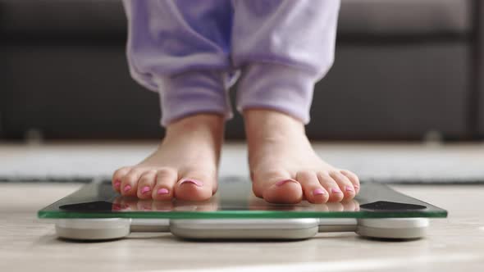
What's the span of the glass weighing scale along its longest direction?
My estimate is 12.0 in.
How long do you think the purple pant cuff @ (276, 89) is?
Roughly 2.8 in at its longest.
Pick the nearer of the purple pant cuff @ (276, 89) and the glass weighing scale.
The glass weighing scale is in front.
